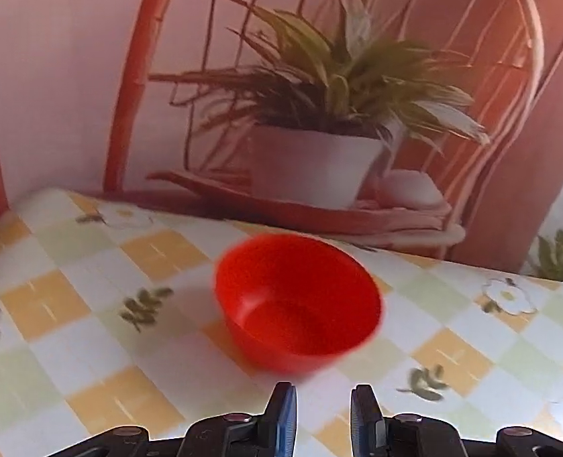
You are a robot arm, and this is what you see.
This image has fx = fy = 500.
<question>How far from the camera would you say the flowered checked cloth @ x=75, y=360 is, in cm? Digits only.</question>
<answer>31.0</answer>
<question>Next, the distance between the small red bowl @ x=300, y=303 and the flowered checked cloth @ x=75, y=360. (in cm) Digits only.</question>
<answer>17.3</answer>
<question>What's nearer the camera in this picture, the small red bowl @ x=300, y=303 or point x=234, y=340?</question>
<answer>point x=234, y=340</answer>
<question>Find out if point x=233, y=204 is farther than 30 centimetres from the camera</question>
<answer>Yep.</answer>
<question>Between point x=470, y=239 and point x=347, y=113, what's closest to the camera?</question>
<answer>point x=347, y=113</answer>
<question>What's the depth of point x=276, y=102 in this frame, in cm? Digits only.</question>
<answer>46.6</answer>
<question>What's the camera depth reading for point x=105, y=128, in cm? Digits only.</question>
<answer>44.7</answer>
